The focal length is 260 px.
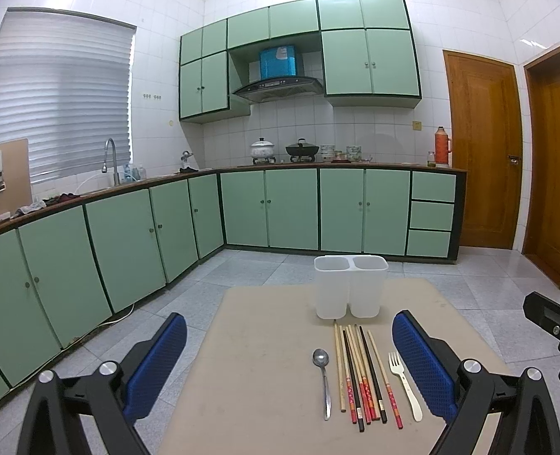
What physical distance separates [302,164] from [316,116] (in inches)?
28.36

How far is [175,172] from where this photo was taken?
96.40 inches

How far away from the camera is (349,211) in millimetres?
1980

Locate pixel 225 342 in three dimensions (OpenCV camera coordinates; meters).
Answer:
(-0.110, 0.226, 0.462)

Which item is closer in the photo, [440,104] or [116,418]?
[116,418]

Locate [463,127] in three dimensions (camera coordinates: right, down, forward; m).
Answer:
(1.741, -0.994, 1.859)

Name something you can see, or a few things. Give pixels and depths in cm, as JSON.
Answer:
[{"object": "counter", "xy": [256, 414], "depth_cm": 29.7}, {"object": "twin-cup holder", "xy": [351, 285], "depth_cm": 49.8}]

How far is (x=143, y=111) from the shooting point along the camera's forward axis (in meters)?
1.959

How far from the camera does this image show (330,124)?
2336 mm

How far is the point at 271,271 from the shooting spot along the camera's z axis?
6.396 feet

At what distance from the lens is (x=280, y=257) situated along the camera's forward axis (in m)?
2.235

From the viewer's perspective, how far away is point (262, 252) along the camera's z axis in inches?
92.92

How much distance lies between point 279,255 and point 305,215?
43.8 cm

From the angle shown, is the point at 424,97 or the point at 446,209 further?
the point at 424,97

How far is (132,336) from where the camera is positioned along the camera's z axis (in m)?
1.162

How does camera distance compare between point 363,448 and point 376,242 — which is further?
point 376,242

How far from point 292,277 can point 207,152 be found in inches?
74.76

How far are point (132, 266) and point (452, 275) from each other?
7.408 feet
